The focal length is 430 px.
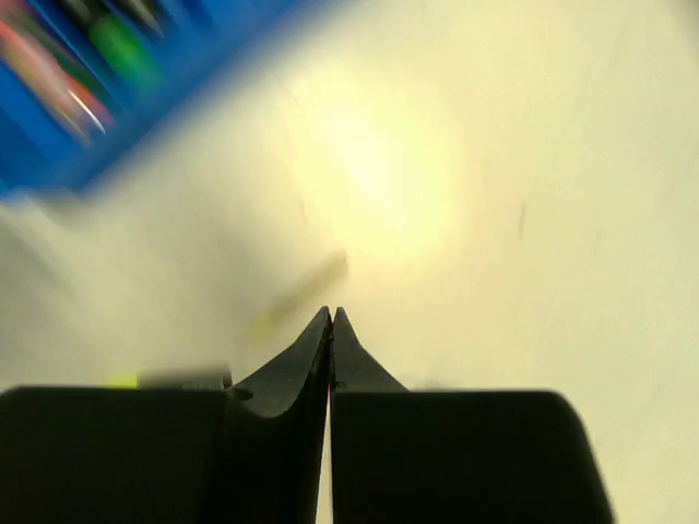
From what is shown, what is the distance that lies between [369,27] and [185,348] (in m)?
0.295

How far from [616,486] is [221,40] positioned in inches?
20.40

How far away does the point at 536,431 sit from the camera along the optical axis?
0.104 feet

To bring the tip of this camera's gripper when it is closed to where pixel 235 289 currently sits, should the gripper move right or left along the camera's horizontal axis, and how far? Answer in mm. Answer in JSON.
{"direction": "left", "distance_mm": 87}

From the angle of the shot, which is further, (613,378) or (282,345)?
(613,378)

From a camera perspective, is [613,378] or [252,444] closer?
[252,444]

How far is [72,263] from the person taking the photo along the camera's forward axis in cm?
33.7

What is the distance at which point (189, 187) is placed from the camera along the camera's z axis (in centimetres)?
33.4

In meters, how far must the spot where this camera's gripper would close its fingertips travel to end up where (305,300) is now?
0.209

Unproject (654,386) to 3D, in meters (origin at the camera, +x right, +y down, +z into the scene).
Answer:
(0.283, 0.110, 0.393)

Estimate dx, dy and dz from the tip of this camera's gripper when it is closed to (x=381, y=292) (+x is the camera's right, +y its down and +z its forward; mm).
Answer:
(33, 3, 210)

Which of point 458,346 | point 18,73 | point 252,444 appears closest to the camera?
point 252,444

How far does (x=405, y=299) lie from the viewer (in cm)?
36.2

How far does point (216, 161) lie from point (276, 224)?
2.64 inches

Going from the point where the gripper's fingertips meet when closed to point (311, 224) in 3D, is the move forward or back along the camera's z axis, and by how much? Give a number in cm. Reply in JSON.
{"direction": "forward", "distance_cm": 19.6}

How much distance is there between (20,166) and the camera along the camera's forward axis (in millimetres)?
276

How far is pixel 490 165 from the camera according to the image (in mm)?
348

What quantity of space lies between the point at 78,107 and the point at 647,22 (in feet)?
1.404

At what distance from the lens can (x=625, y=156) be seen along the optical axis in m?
0.354

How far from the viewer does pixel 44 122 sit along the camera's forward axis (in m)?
0.314

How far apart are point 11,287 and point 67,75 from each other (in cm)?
17.7

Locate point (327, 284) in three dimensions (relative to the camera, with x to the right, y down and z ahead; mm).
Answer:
(-19, 13, 355)

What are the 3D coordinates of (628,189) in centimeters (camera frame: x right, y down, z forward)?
(23.7, -6.7, 35.9)

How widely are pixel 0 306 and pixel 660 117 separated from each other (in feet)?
1.836

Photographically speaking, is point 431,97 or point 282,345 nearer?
point 431,97

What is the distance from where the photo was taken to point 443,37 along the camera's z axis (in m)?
0.329

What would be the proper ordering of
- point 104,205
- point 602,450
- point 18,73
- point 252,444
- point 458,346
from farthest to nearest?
point 602,450 > point 458,346 > point 104,205 > point 18,73 > point 252,444
